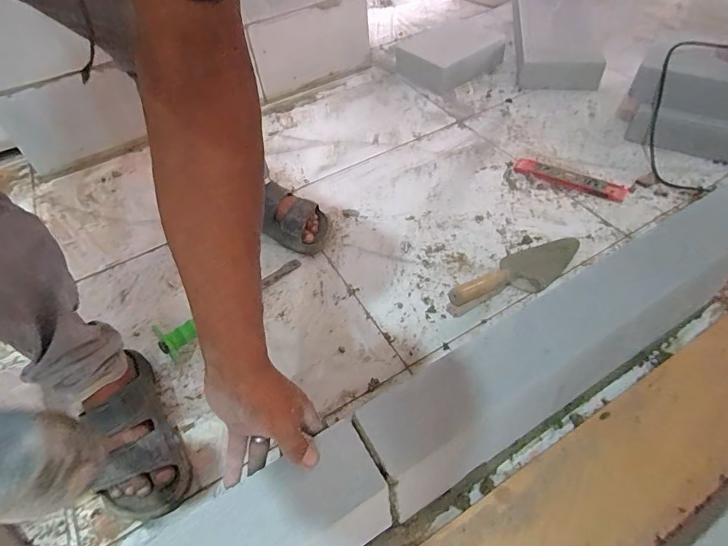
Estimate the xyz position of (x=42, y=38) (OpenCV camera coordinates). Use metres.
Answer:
(-0.671, -0.489, 0.874)

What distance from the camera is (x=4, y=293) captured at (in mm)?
470

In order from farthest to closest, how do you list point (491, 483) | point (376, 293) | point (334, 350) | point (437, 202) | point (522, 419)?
point (437, 202)
point (376, 293)
point (334, 350)
point (491, 483)
point (522, 419)

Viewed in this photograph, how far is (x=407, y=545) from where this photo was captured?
1.649 ft

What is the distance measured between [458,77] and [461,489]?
107.5cm

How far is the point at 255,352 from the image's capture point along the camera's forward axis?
33.9 centimetres

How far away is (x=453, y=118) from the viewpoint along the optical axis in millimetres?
1064

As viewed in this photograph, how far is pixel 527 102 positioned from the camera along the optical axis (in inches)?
42.21

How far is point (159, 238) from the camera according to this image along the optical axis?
0.90 m

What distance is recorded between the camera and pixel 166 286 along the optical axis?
0.82 metres

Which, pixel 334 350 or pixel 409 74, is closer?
pixel 334 350

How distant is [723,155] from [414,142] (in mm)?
687

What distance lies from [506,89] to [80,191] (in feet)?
3.63

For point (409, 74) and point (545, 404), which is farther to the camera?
point (409, 74)

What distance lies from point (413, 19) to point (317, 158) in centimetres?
80.4

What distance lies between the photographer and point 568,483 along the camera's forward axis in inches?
21.18

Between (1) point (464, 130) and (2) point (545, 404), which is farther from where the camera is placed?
(1) point (464, 130)

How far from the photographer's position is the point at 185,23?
10.08 inches

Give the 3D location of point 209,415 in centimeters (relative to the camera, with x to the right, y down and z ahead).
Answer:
(-23.2, 21.3, 62.8)

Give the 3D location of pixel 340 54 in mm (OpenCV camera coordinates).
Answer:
(-65, -594, 1139)

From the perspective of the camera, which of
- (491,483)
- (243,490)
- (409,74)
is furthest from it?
(409,74)

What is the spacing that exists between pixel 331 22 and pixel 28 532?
118.8 centimetres

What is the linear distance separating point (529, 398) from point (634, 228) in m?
0.50
